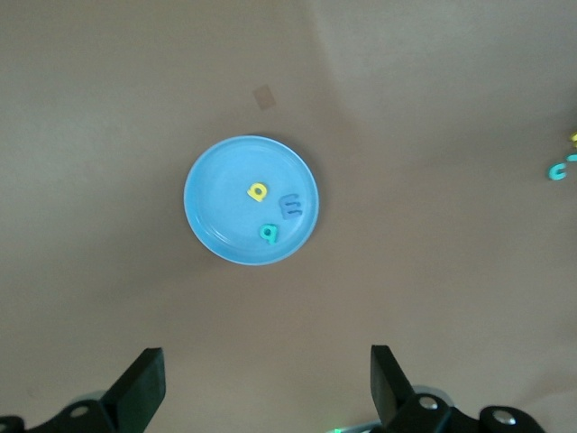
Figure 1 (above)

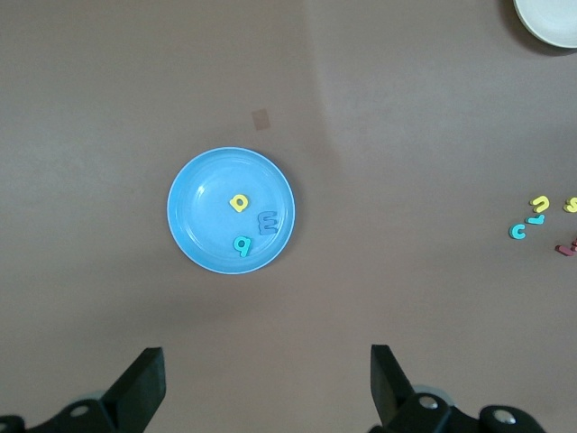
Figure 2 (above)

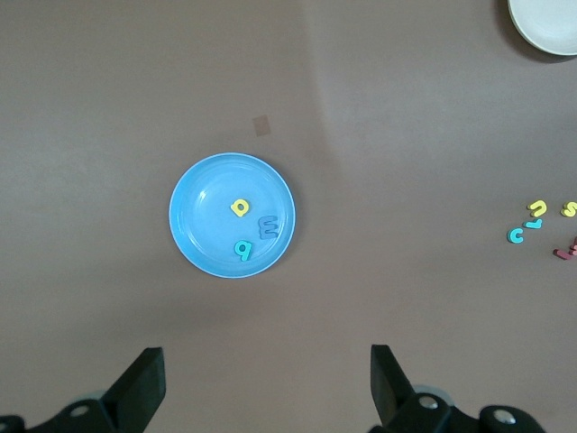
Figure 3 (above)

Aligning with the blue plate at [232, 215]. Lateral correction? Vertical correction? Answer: left 8.5 cm, up 3.4 cm
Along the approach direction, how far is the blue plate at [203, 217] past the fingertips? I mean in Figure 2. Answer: about 40.0 cm
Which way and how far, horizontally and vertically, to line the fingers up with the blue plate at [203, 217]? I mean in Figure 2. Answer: left 13.1 cm, up 3.1 cm
